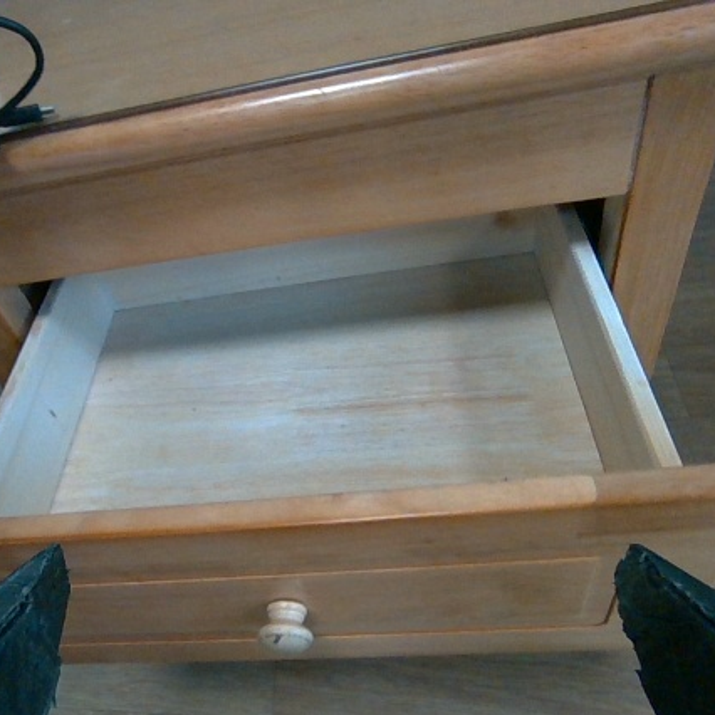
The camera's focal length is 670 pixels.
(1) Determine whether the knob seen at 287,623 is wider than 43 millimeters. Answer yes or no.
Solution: no
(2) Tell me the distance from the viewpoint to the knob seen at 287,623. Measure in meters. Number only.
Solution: 0.303
